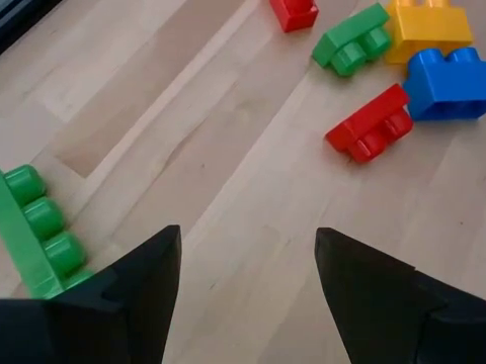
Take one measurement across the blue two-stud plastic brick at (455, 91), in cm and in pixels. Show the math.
Actual size ≈ 6.1 cm
Edge pixels: (454, 51), (457, 118)
Size in the image = √((457 − 454)² + (118 − 51)²) = 67 px
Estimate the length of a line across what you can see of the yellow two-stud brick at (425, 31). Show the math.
Actual size ≈ 6.9 cm
Edge pixels: (389, 31), (471, 31)
Size in the image = 471 − 389 = 82 px
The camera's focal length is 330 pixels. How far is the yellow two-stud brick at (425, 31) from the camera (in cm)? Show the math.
Depth = focal length × actual size ÷ size in the image = 330 × 6.9 ÷ 82 = 27.8 cm
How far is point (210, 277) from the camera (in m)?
0.246
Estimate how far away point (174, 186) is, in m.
0.267
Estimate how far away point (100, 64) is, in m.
0.300
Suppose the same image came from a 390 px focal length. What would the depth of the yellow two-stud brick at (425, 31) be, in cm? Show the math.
Depth = focal length × actual size ÷ size in the image = 390 × 6.9 ÷ 82 = 32.8 cm
